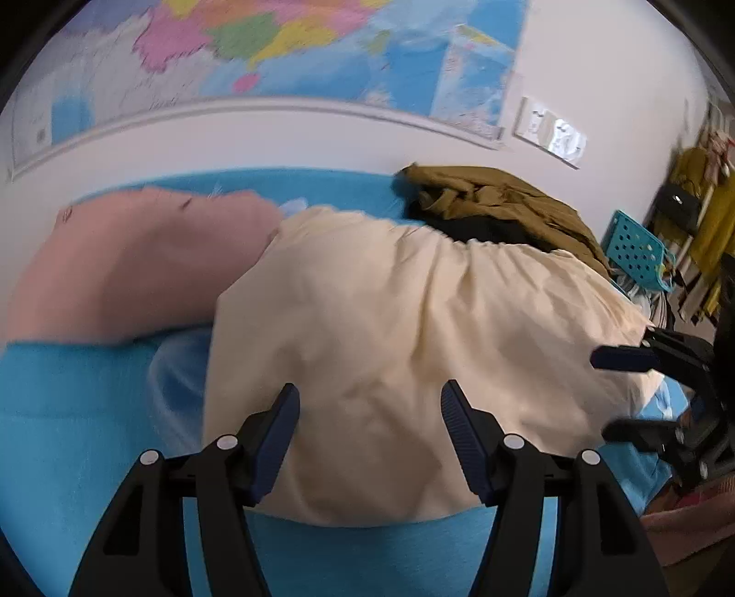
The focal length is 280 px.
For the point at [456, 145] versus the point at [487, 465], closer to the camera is the point at [487, 465].
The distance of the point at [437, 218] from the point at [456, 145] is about 0.153 m.
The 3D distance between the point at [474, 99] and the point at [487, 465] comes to 0.486 m.
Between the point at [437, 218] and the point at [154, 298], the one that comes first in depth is the point at [154, 298].
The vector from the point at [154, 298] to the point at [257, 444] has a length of 0.151 m.
